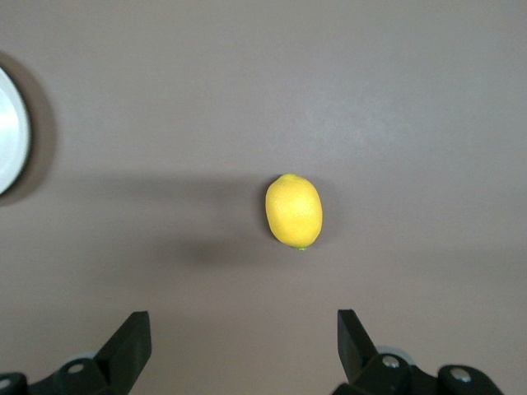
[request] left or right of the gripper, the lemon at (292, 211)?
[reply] It's right for the lemon at (292, 211).
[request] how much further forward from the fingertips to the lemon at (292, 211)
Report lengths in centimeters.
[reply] It's 18.6 cm.
